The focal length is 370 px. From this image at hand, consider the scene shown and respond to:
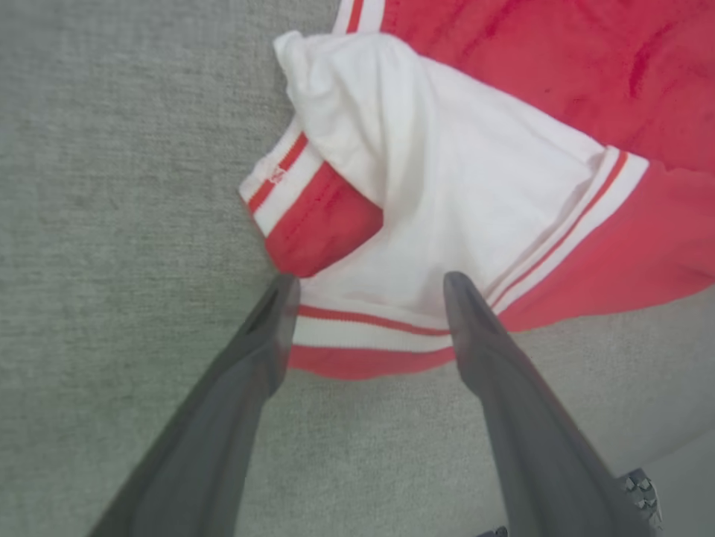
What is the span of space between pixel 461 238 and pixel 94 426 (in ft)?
0.417

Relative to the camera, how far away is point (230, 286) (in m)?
0.121

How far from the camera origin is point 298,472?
138 mm

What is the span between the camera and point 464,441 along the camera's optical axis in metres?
0.163

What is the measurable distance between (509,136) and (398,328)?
7.9cm

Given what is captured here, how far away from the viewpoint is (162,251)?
0.115m

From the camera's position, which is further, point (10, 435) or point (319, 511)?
point (319, 511)

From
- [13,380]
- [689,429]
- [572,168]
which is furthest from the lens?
[689,429]

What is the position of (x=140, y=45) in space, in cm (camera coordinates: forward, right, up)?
(11.0, -6.5, 6.7)

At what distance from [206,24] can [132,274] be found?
8.1cm

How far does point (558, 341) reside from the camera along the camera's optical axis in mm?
176

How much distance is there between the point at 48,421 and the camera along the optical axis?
11.0 centimetres

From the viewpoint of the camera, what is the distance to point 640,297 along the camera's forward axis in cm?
18.1

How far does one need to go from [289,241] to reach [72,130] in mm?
68

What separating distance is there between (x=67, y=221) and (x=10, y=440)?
6.5 cm

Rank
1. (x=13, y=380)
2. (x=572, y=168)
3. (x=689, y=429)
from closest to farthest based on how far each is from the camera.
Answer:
(x=13, y=380) < (x=572, y=168) < (x=689, y=429)

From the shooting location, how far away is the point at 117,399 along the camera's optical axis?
11.5 cm

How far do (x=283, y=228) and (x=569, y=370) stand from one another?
16.0 cm

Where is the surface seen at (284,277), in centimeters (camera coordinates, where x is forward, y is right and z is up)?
(10.4, -2.0, -0.2)

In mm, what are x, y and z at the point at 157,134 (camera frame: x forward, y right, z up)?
(112, -60, 40)

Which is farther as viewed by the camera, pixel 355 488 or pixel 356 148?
pixel 355 488

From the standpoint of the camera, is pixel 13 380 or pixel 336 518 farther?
pixel 336 518

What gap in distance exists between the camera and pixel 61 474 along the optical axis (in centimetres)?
11.3
